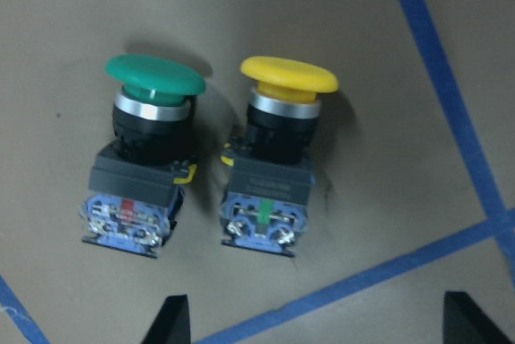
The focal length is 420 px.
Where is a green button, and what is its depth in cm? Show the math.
Position in the image: (155, 80)
Opposite edges: (106, 69), (202, 92)
Apparent size = sqrt((202 - 106)^2 + (92 - 69)^2) = 99 px
Physical size ≈ 4.2 cm
Distance = focal length * physical size / apparent size = 420 * 4.2 / 99 = 17.8 cm
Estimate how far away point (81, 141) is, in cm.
21.6
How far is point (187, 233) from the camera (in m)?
0.232
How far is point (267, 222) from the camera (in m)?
0.189
